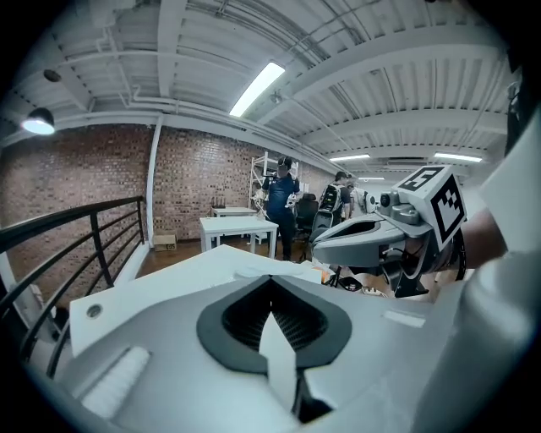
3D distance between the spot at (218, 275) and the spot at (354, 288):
1.33 meters
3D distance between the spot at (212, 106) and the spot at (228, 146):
0.91 meters
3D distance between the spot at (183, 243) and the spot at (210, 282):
2.38 meters
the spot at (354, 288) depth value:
1.05 meters
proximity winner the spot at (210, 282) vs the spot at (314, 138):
The spot at (210, 282)
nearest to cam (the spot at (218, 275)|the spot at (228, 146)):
The spot at (218, 275)
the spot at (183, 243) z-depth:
2.24 meters
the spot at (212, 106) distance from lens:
1.93 meters
